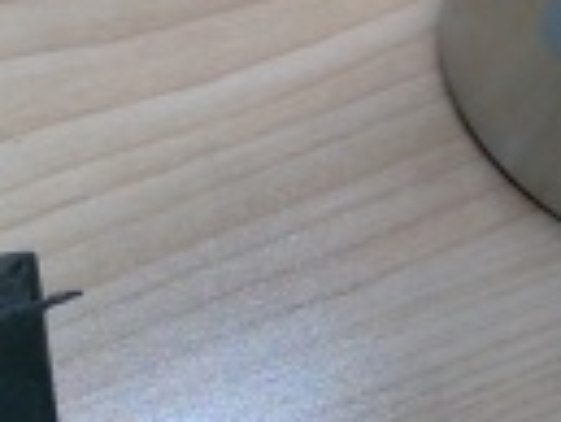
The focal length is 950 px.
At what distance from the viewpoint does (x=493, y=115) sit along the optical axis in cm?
14.9

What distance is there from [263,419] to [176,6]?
0.079 metres

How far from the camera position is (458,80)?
0.515 feet

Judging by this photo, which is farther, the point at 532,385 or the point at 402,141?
the point at 402,141

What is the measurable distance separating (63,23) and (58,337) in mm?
59

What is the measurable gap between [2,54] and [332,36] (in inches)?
2.17

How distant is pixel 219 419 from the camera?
0.415 feet

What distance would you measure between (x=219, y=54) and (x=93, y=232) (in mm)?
41

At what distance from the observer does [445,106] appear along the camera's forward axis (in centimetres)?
16.2

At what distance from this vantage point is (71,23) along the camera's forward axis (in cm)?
16.7

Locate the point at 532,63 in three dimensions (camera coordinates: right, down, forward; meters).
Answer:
(0.036, -0.021, 0.136)

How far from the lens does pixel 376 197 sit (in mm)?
150

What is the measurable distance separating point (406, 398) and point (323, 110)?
2.08 inches

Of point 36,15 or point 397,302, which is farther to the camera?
point 36,15

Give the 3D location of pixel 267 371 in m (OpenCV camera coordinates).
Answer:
(-0.002, 0.023, 0.131)

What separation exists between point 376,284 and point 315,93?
38 mm

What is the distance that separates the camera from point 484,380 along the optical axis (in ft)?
0.434

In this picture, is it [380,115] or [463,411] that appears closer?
[463,411]

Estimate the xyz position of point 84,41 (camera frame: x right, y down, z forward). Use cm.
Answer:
(-3.2, -2.8, 16.5)

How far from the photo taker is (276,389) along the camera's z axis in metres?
0.130

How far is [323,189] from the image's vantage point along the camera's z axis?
5.92 inches
